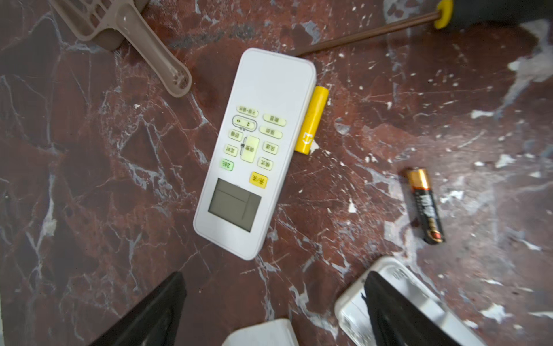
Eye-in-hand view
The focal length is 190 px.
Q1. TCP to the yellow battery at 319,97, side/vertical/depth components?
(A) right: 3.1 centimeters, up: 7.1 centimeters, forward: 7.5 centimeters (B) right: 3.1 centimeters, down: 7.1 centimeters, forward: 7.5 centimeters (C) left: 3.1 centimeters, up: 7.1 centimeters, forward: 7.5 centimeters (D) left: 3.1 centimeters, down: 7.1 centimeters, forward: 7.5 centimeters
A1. A

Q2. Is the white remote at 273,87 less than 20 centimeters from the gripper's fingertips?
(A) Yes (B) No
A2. A

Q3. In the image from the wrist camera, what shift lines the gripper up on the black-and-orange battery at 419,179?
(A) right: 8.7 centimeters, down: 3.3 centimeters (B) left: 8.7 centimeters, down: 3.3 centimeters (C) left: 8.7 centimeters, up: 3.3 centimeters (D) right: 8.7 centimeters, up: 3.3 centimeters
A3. D

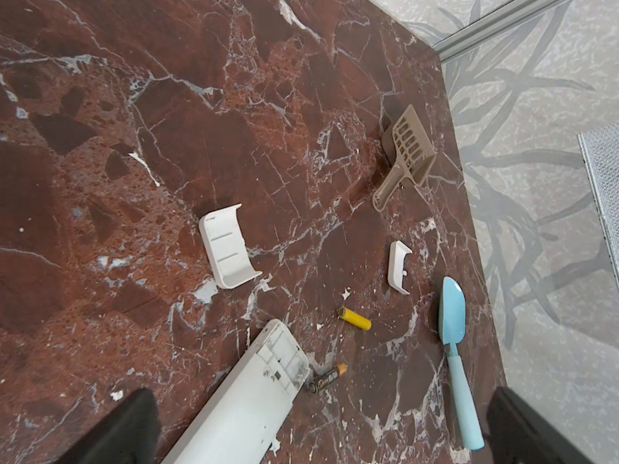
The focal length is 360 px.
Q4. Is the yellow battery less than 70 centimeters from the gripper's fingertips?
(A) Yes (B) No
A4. A

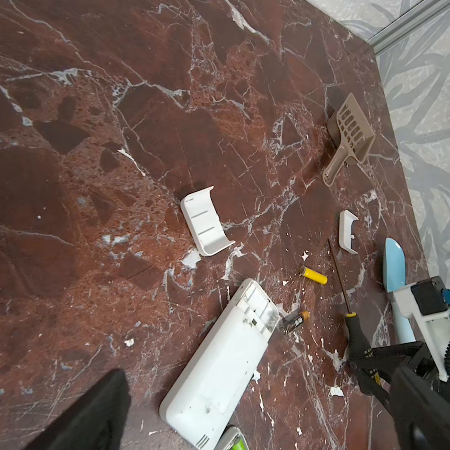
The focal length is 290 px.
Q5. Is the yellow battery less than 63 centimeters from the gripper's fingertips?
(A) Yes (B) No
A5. A

